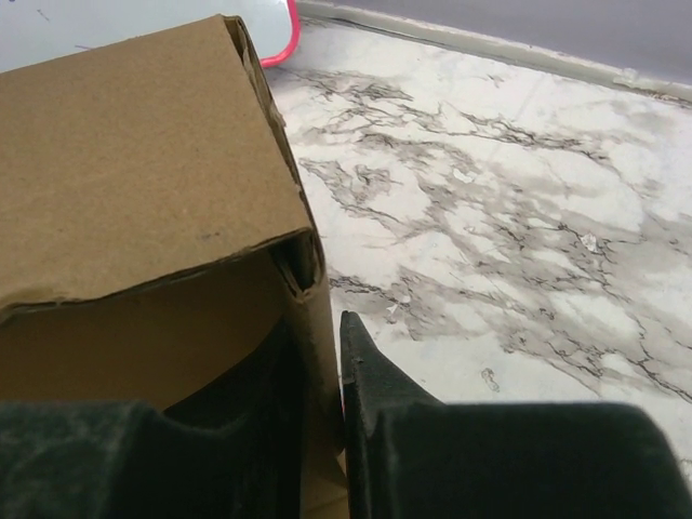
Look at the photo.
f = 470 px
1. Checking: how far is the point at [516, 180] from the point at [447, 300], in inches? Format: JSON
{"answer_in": 4}
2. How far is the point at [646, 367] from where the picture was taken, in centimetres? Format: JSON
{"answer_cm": 22}
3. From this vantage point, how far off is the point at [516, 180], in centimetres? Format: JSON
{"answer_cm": 30}
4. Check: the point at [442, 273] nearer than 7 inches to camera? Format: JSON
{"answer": false}
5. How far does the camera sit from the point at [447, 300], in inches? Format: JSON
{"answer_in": 10}
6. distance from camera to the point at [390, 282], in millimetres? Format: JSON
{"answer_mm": 265}
